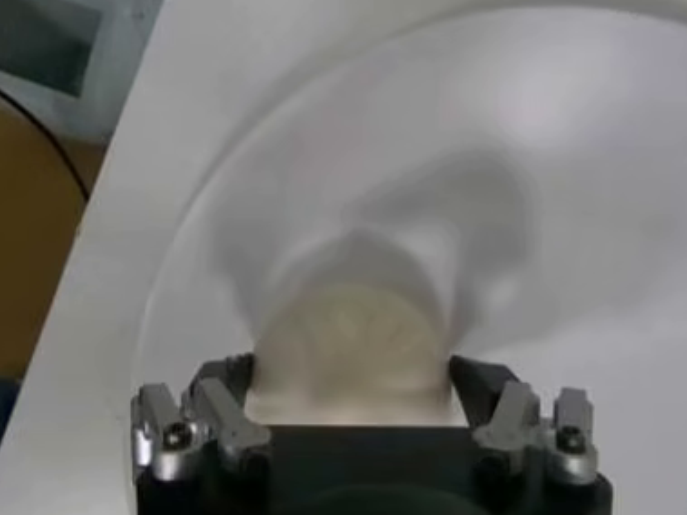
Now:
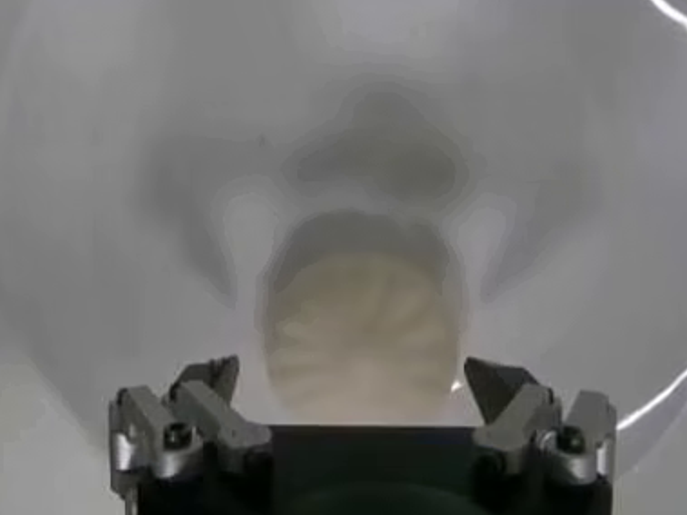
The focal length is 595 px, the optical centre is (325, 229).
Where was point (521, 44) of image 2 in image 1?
out of view
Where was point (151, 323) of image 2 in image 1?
hidden
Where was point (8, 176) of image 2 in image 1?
[157, 320]
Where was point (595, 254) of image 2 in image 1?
out of view
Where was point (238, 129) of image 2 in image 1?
hidden
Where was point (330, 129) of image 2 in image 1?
[493, 351]
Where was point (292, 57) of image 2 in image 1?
[473, 265]
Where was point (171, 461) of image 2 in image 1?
moved
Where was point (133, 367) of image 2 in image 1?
out of view
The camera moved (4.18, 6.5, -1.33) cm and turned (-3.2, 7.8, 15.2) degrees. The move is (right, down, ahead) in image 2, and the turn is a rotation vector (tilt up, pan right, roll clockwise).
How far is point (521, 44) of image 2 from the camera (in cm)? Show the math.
In image 1: out of view, so can't triangulate
Estimated depth ≈ 26.5 cm
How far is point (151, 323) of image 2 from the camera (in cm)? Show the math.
In image 1: hidden, so can't triangulate
Estimated depth ≈ 26.1 cm
